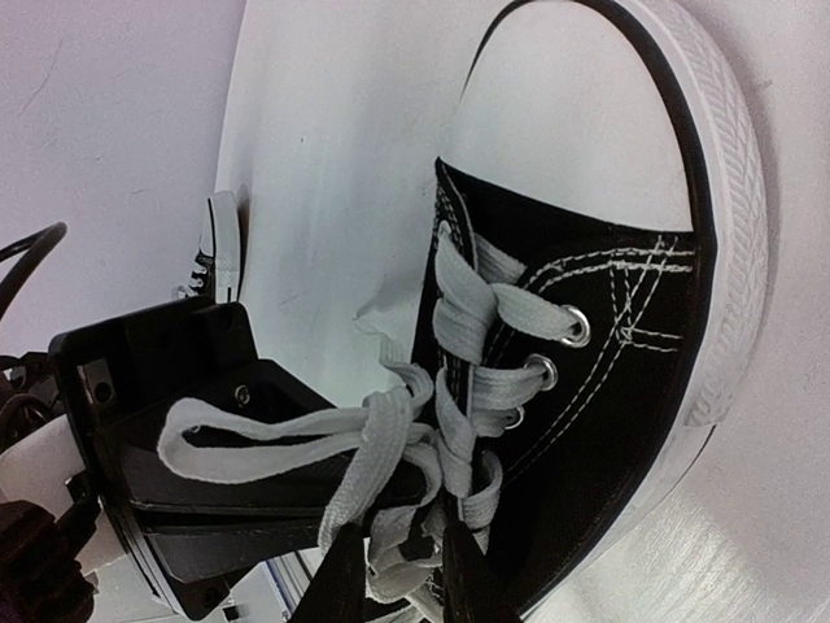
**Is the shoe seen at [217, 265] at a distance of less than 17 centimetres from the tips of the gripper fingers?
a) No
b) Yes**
a

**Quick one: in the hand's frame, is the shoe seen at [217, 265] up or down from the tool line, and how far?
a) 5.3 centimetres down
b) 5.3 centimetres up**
a

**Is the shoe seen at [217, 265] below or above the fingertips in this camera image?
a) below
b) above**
b

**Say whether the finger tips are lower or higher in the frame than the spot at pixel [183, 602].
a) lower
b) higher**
b

